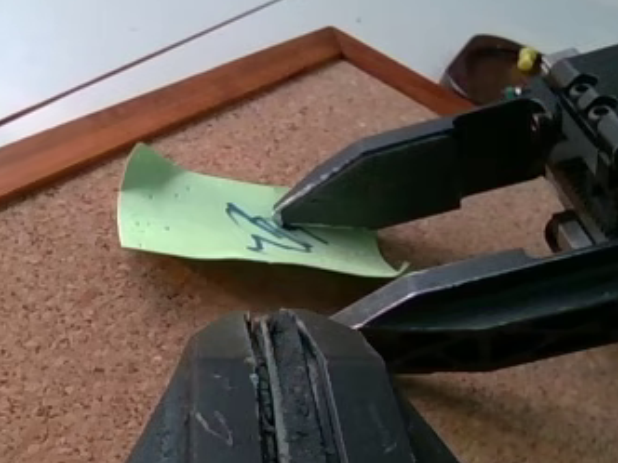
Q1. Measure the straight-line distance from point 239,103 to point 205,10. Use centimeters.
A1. I get 9.4 cm.

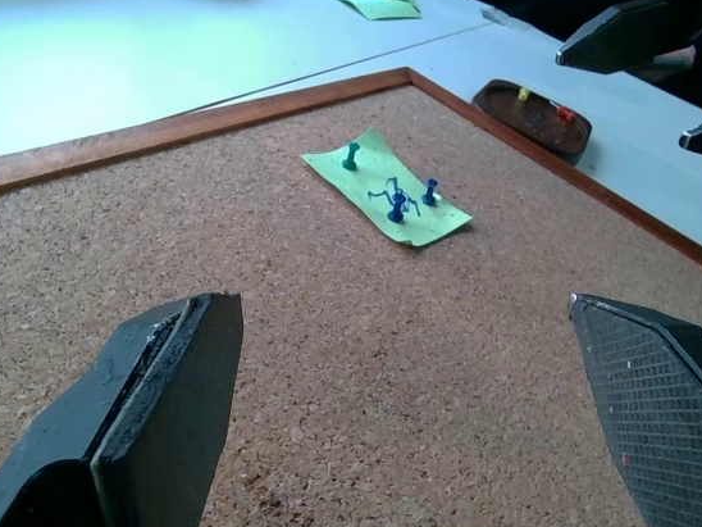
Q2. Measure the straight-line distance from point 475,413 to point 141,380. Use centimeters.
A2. I get 13.4 cm.

